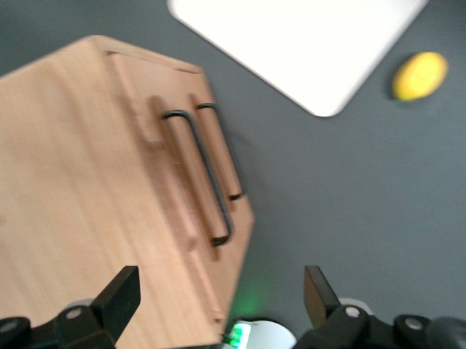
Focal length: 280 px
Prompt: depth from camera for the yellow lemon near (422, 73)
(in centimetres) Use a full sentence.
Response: Relative to the camera, the yellow lemon near (422, 73) sits at a depth of 45.5cm.

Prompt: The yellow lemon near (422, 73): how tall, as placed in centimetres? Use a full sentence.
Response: The yellow lemon near (422, 73) stands 4.0cm high.

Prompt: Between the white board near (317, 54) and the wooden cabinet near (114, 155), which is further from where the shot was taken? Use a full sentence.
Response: Out of the wooden cabinet near (114, 155) and the white board near (317, 54), the one further from the camera is the white board.

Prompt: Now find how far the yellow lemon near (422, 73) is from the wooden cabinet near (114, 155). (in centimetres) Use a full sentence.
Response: The Euclidean distance from the wooden cabinet near (114, 155) to the yellow lemon near (422, 73) measures 48.4cm.

